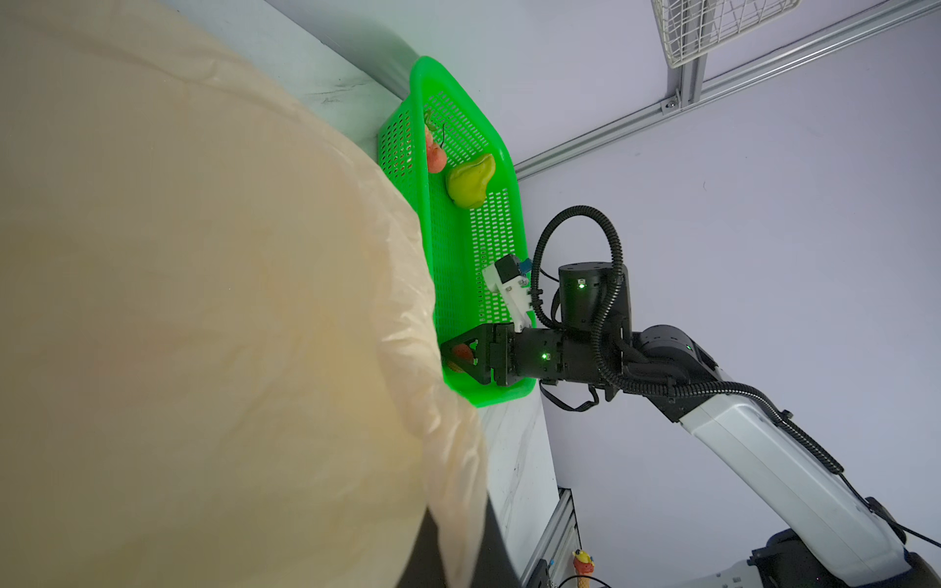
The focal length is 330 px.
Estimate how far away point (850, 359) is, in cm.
54.6
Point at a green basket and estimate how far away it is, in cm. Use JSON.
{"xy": [465, 237], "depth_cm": 55.7}
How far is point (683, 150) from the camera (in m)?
0.661
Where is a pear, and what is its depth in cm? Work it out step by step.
Position in the image: (468, 178)
Edges: (448, 195), (493, 175)
Span in the image = sqrt((493 - 448)**2 + (195 - 175)**2) = 49 px
Real span ~ 7.5 cm
Distance from the camera = focal length * real span / span in the image = 330 * 7.5 / 49 = 50.5 cm
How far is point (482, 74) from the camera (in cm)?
50.5
